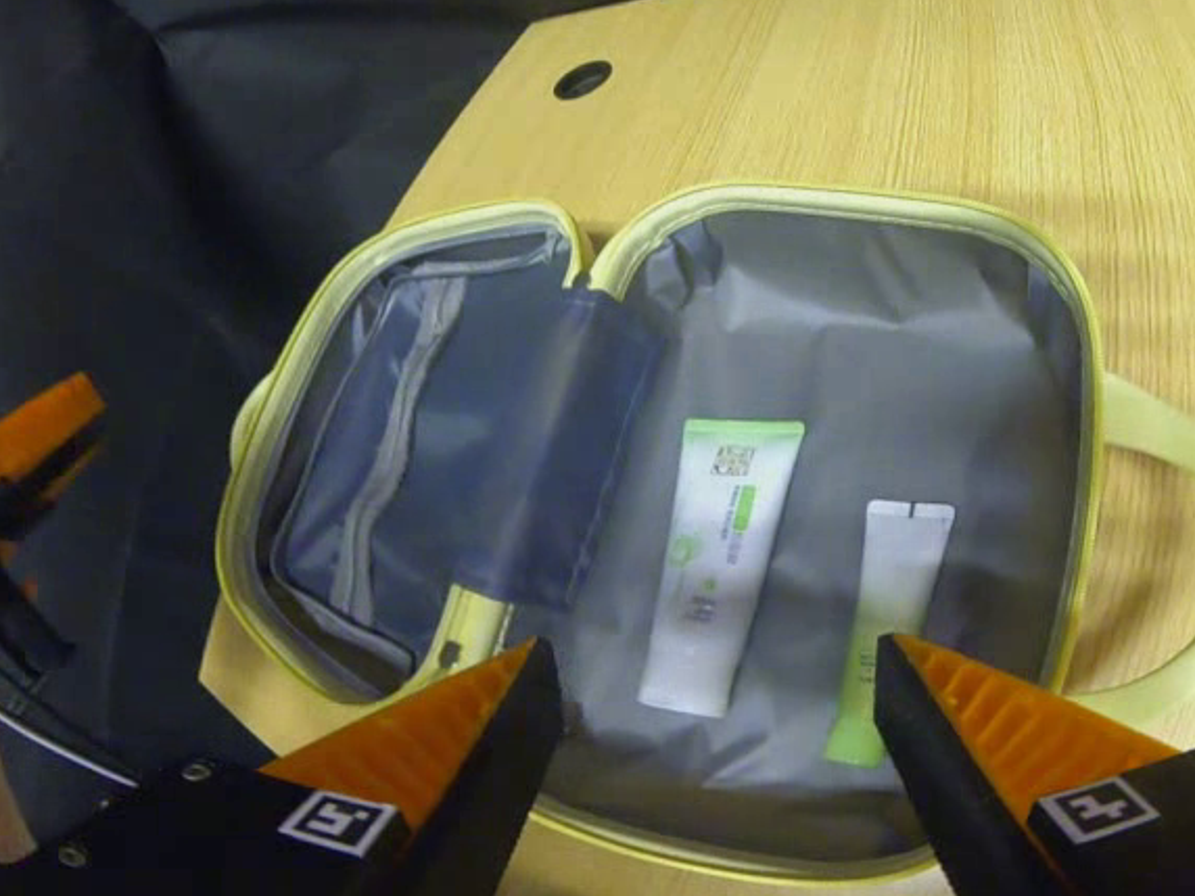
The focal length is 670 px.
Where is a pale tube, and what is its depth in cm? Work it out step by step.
Location: (736, 468)
Endpoints: (666, 554), (765, 571)
Size in the image = sqrt((765 - 666)**2 + (571 - 554)**2) = 100 px
Real size ~ 4.4 cm
Distance = focal length * real size / size in the image = 670 * 4.4 / 100 = 29.5 cm
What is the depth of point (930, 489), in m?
0.27
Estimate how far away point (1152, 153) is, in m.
0.31
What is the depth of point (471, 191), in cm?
53.1
